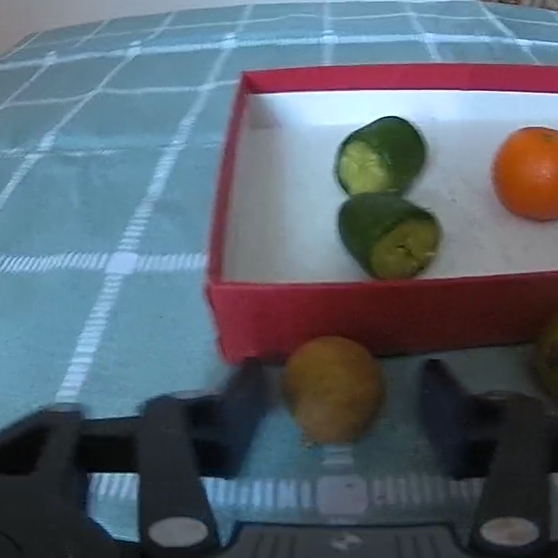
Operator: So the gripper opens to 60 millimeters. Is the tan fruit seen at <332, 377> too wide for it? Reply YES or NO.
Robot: NO
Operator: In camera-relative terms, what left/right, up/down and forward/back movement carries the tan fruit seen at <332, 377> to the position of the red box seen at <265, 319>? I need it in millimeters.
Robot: 19 millimeters left, then 12 millimeters up, then 18 millimeters forward
